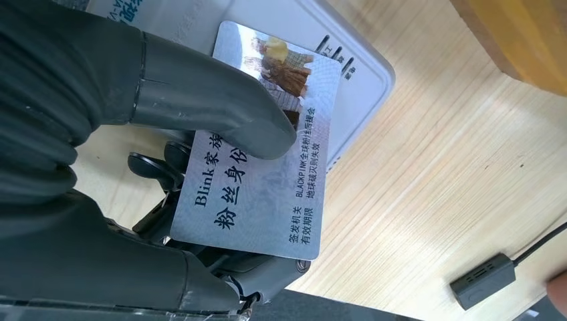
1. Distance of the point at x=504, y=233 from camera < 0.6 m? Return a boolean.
true
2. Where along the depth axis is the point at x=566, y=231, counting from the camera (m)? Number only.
0.313
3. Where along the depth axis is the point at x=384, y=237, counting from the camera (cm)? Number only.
24.9
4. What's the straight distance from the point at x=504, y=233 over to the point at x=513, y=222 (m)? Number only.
0.015
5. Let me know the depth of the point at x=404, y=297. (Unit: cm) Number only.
30.5
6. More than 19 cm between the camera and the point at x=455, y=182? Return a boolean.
true
